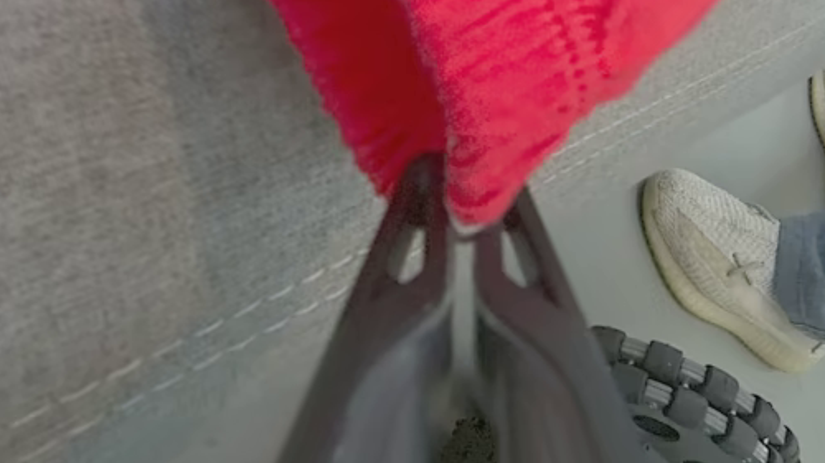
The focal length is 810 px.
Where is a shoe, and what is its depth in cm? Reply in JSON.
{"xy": [705, 229], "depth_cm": 69.8}
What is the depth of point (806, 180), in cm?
91.2
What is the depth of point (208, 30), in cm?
11.1
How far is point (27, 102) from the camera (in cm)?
9.4
